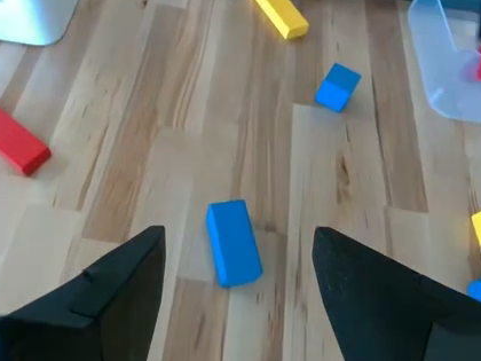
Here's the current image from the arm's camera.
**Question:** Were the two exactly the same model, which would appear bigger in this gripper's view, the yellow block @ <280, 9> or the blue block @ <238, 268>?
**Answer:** the blue block

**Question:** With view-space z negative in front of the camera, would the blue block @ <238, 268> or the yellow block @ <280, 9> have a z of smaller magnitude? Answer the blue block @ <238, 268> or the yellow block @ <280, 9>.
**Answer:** the blue block

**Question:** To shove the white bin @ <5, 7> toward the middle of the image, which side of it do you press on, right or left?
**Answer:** left

